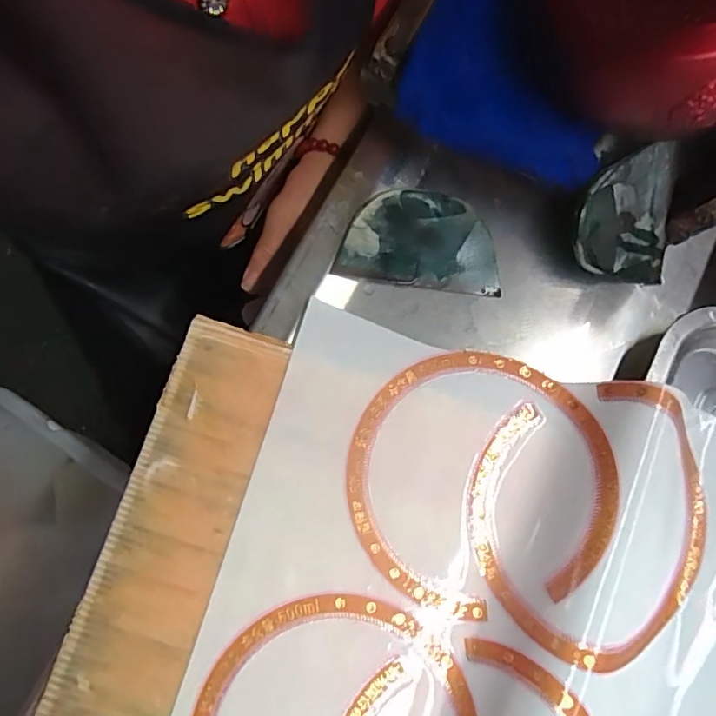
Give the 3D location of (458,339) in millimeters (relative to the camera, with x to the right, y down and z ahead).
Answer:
(58, -11, 310)

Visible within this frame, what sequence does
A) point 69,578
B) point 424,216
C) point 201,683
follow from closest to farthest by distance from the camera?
point 201,683 < point 424,216 < point 69,578

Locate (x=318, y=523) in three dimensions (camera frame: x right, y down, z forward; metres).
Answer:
(-0.021, 0.088, 0.283)

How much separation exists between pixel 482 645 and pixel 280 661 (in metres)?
0.103

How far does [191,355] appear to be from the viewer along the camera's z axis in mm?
300

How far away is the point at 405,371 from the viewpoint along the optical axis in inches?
11.80

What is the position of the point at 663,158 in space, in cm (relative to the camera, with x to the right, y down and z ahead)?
(16.3, -10.7, 28.6)

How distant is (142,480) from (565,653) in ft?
0.746

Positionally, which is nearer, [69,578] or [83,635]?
[83,635]

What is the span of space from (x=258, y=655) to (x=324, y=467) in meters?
0.099

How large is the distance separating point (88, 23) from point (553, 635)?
313mm

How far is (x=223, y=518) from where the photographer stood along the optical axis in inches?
11.08

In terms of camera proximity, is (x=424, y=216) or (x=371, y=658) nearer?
(x=371, y=658)

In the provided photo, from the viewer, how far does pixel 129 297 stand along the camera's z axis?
47.4 centimetres

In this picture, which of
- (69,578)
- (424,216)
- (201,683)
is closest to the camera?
(201,683)

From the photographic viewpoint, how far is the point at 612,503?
0.875 ft

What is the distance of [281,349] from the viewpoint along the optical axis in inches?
11.81

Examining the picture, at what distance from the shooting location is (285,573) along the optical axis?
10.93 inches

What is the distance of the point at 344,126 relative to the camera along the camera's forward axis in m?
0.375

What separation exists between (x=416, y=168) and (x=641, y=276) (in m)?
0.152

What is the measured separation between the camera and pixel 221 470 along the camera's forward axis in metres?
0.287

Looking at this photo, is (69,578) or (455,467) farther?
(69,578)

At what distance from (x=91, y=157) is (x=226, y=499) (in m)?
0.175
